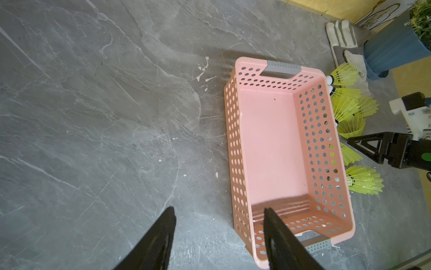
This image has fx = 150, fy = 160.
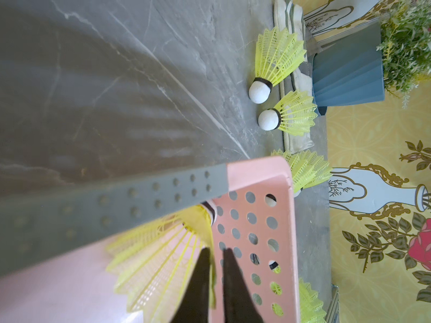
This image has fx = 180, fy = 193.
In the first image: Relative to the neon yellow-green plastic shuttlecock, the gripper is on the left.
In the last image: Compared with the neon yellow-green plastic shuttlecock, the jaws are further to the left in the image.
